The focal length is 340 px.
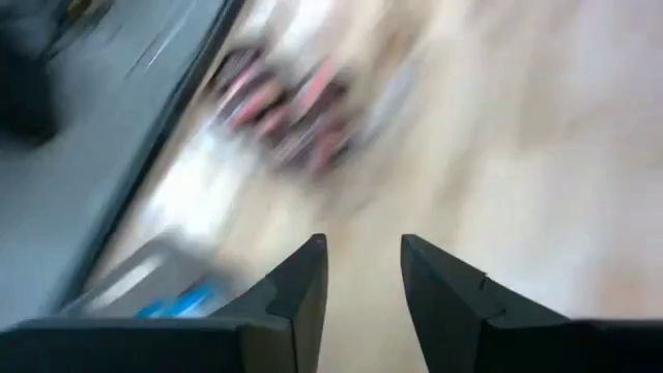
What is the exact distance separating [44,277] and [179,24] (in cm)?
38.0

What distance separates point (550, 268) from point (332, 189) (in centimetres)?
18.6

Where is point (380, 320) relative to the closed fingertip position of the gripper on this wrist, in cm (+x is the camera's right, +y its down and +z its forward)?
(2.7, 8.6, 15.9)

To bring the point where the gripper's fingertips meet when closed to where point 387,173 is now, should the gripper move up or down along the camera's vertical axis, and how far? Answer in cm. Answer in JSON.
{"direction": "up", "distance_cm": 3.4}

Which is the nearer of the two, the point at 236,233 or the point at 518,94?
the point at 518,94

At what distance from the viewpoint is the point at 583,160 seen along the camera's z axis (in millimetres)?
255

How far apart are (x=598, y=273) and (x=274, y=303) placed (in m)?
0.260

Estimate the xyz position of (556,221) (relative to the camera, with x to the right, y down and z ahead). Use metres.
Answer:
(0.166, 0.024, 0.248)

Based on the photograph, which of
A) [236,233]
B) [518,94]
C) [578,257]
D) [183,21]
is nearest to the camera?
[578,257]

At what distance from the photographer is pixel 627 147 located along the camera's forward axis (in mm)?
248

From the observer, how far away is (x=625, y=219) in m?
0.235

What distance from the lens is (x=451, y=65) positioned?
0.316 m

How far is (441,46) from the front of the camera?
32.5 centimetres

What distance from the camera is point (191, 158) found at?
38.9cm

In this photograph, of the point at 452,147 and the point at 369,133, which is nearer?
the point at 452,147

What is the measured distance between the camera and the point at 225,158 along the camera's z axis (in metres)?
0.372

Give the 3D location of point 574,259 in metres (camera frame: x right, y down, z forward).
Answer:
(0.172, 0.050, 0.238)

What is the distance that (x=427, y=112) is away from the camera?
1.015ft

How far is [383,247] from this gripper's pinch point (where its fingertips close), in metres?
0.181

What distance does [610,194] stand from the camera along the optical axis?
9.55 inches

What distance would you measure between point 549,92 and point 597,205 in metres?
0.100

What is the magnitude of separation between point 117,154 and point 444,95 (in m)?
0.402

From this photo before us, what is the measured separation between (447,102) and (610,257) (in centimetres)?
17.3

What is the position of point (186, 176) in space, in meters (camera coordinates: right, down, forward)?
(-0.168, -0.015, 0.382)

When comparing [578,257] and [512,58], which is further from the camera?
[512,58]

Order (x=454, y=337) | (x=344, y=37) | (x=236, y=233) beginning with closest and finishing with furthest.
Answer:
(x=454, y=337)
(x=236, y=233)
(x=344, y=37)

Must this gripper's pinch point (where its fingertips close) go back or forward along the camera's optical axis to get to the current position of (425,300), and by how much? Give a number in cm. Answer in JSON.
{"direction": "back", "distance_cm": 2.5}
